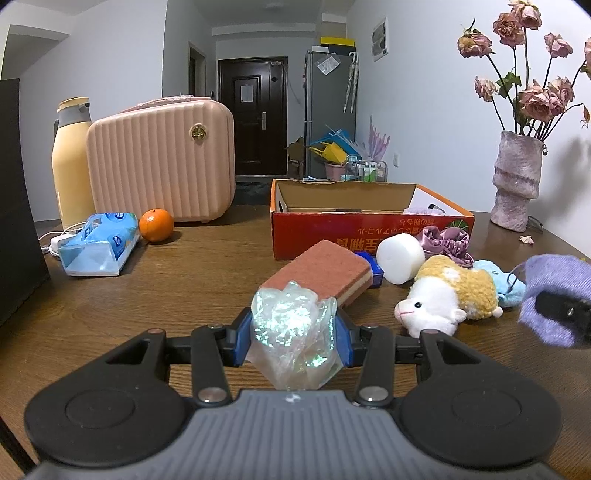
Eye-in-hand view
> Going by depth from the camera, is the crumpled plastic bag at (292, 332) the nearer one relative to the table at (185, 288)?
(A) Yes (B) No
(A) Yes
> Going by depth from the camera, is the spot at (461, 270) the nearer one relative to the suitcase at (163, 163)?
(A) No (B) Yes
(B) Yes
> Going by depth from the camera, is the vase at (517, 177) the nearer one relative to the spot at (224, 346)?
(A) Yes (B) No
(B) No
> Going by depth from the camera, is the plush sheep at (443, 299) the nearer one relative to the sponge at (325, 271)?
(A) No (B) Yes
(B) Yes
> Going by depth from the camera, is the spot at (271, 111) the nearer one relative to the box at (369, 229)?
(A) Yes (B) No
(B) No
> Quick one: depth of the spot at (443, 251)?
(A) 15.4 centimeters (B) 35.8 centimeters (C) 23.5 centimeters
(B) 35.8 centimeters
